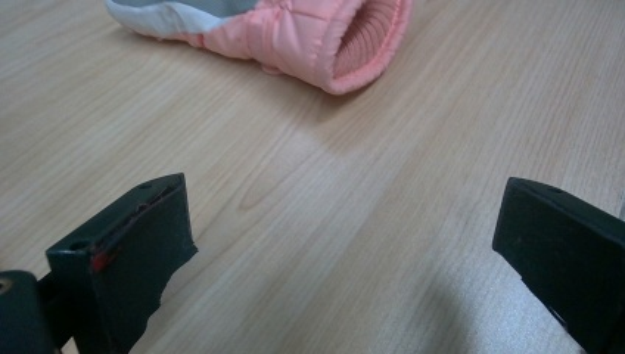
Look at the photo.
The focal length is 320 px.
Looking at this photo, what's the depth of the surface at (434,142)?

Close to 149 mm.

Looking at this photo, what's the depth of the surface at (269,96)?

Close to 177 mm.

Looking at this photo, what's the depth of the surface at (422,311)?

Close to 109 mm.

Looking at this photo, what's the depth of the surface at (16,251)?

Close to 138 mm.

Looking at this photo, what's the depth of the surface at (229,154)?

Close to 157 mm.

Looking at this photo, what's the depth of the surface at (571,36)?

Close to 181 mm.

